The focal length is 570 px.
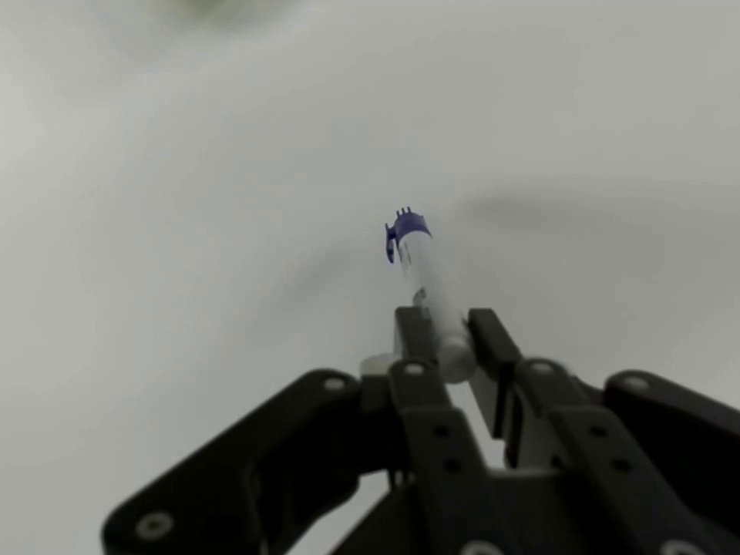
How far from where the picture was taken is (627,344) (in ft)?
1.12

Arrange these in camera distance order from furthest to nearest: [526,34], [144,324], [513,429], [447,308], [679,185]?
[144,324] → [679,185] → [526,34] → [447,308] → [513,429]

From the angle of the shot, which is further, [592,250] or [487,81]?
[592,250]

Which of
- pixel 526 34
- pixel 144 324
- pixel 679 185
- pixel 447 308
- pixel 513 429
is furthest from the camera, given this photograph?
pixel 144 324

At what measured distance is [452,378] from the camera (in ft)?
0.52

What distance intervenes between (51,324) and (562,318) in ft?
1.03

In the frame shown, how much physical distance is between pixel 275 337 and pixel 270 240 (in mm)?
62

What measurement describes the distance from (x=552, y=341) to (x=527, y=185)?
9.6 cm

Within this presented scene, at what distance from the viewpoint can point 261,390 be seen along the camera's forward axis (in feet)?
1.17

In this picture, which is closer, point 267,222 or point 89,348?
point 267,222

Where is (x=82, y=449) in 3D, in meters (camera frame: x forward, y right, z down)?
(0.375, -0.195, 0.117)

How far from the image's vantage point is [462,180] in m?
0.32

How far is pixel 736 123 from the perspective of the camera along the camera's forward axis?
30.3cm

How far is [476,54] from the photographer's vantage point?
0.972 feet

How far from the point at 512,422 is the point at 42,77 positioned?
0.31 meters

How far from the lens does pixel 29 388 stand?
363 mm

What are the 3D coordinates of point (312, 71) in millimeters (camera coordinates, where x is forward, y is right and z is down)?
(300, -31, -110)

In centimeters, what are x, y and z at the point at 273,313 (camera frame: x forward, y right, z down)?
(34.2, -5.9, 2.2)

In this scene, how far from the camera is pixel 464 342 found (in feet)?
0.51

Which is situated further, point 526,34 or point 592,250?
point 592,250

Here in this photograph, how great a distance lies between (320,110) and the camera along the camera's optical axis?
30.6 centimetres

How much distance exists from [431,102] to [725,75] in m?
0.15

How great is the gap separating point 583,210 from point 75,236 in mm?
295
